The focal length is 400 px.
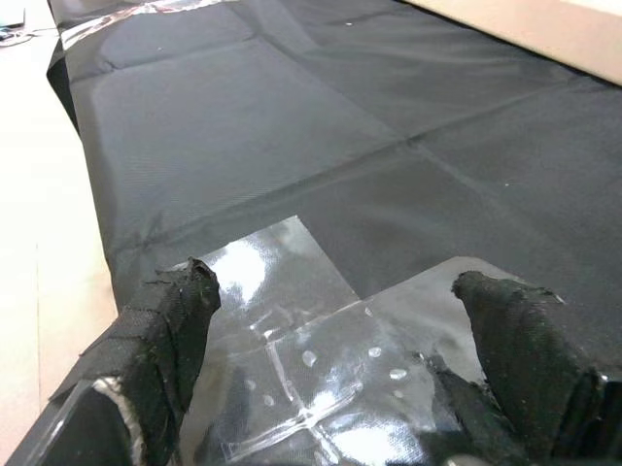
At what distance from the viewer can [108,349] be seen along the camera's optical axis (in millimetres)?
64

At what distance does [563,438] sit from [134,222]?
0.554 feet

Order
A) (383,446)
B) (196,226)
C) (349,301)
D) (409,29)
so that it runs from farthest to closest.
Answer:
(409,29)
(196,226)
(349,301)
(383,446)

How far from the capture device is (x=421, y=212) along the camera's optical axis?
0.559 feet

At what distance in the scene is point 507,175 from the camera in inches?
7.26

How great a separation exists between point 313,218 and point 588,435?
124 millimetres

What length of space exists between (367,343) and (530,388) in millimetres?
58

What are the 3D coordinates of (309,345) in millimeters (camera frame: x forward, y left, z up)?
(126, 2, -36)

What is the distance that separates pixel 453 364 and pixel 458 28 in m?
0.284

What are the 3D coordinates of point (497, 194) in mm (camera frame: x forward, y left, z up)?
(175, -81, 18)

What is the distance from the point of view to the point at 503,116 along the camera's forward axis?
21.9 centimetres

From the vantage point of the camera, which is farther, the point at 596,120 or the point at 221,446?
the point at 596,120

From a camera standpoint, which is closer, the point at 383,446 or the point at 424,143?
the point at 383,446

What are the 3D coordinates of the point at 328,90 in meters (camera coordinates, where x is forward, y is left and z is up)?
(0.256, -0.009, 0.093)

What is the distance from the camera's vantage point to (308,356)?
0.123m

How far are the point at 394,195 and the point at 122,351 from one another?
139 millimetres

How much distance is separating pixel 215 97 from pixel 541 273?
214 millimetres

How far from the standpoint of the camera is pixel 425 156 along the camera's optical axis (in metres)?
0.199

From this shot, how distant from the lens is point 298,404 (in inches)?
4.43

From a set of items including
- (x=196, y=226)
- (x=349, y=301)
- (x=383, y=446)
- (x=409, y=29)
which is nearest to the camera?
(x=383, y=446)

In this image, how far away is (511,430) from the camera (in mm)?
82

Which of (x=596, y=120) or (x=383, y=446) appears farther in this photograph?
(x=596, y=120)

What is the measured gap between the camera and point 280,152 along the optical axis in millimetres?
209
